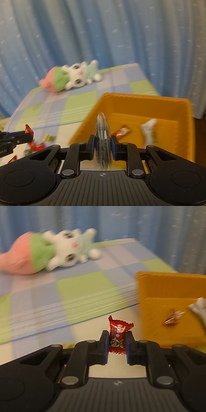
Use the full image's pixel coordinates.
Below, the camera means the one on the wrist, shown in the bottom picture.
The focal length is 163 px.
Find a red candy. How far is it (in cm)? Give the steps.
Location: (119, 334)
Opposite edges: (111, 352), (121, 320)
Apparent size = sqrt((121 - 111)**2 + (352 - 320)**2) = 34 px
Actual size ~ 3.3 cm
Depth = focal length * actual size / apparent size = 163 * 3.3 / 34 = 15.8 cm
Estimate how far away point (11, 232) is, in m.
0.579
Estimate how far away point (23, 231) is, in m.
0.627
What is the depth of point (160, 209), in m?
0.830
